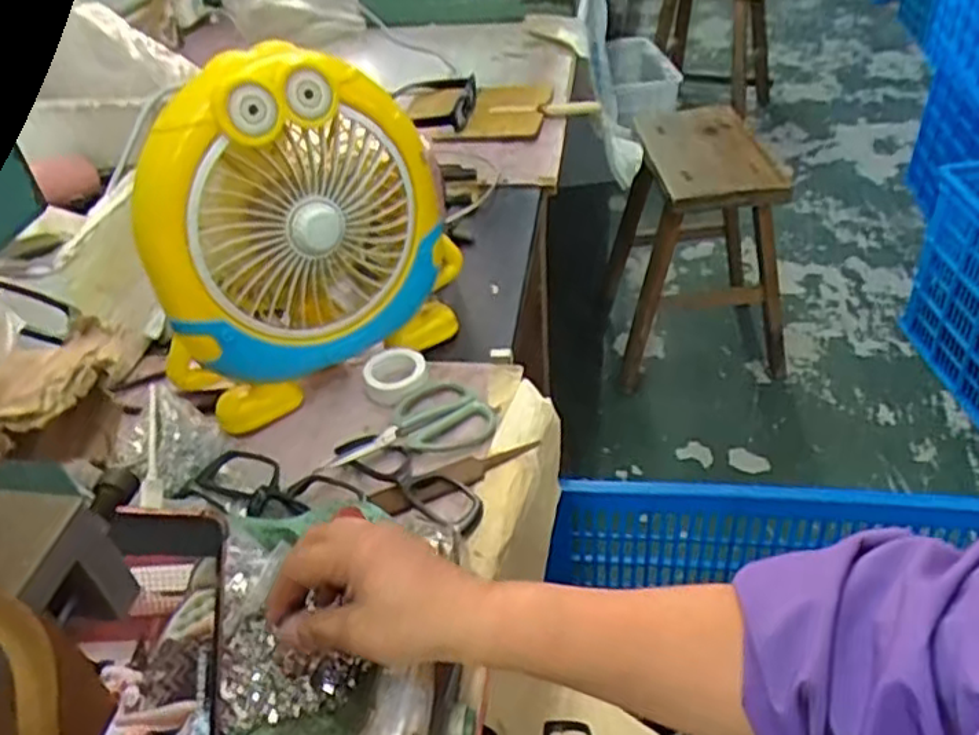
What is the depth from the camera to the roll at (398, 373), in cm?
66.7
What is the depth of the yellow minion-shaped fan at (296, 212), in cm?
63.5
